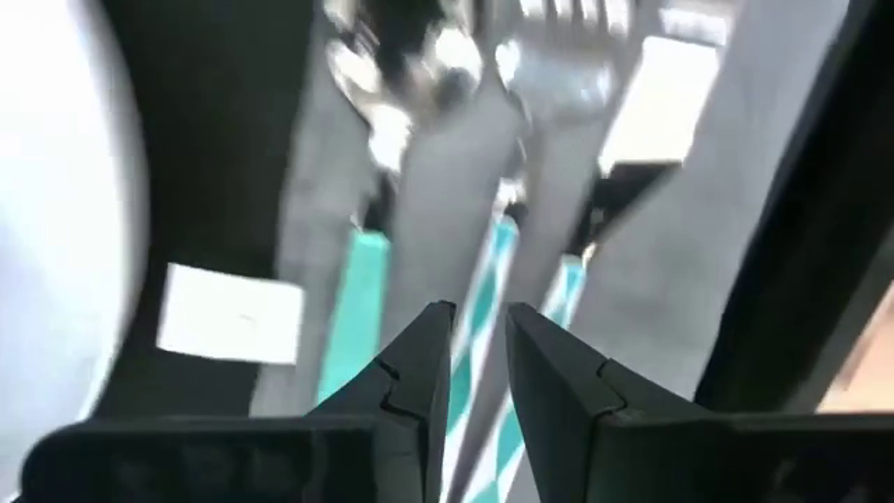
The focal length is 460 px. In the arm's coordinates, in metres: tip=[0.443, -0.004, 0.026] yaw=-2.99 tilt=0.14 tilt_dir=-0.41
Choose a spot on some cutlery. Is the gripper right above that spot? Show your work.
Cutlery: at (491, 259)
Spot straight below the gripper: (492, 292)
Error right in the image ≈ -0.002 m
Error up in the image ≈ 0.009 m
Image right, in the arm's axes = (cos(yaw), sin(yaw)) = (cos(-2.99), sin(-2.99)) = (-0.989, -0.151)
Image up, in the arm's axes = (-sin(yaw), cos(yaw)) = (0.151, -0.989)
Move = error right * image right + error up * image up = -0.002 * (-0.989, -0.151) + 0.009 * (0.151, -0.989) = (0.003, -0.009) m
New position = tip + move = (0.443, -0.004) + (0.003, -0.009) = (0.446, -0.013) m
Length of the move = sqrt(0.003^2 + (-0.009)^2) = 0.009 m
Lined up (within 0.02 m)? 0.009 < 0.02, so yes
